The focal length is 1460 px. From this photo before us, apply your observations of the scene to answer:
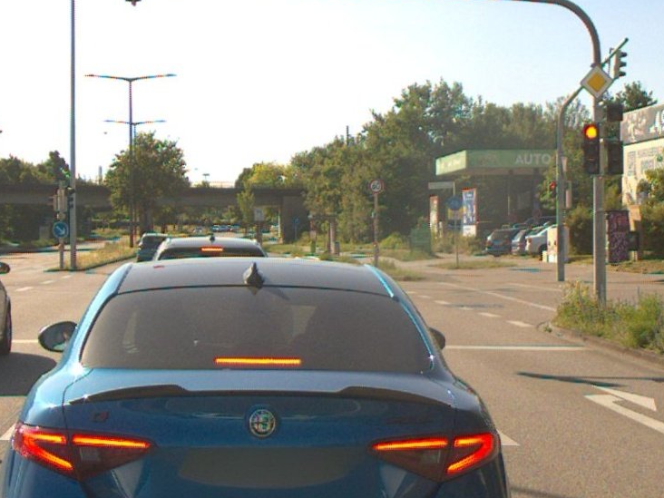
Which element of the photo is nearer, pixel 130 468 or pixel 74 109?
pixel 130 468

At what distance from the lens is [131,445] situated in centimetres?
463

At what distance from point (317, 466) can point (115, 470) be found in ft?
2.06

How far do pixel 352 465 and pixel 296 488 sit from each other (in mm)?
190

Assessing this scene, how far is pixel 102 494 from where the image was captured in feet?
14.9

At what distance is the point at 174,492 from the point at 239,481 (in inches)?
8.5

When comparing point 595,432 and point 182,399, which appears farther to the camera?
point 595,432

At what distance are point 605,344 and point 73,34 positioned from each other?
43284mm

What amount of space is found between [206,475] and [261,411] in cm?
29

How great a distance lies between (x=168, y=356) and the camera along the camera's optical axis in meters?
5.06

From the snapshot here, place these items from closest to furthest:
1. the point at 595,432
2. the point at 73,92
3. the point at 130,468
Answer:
the point at 130,468
the point at 595,432
the point at 73,92

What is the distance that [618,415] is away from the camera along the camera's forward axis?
13241 mm

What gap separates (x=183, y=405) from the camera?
4.54 meters

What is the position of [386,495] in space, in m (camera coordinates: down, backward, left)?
(0.74, -4.59, -0.17)

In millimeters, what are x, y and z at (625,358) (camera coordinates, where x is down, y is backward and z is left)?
(1367, -19336, -3813)

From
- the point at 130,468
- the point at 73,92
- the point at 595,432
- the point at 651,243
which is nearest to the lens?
the point at 130,468

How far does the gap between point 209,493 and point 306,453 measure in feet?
1.09

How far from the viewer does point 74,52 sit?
60945mm

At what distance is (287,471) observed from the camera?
4.66 m

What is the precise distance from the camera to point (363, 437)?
4585 mm

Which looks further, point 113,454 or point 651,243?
point 651,243

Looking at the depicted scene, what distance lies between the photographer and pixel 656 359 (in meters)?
18.8

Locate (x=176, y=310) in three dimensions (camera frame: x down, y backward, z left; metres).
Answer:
(0.21, -5.17, 0.55)
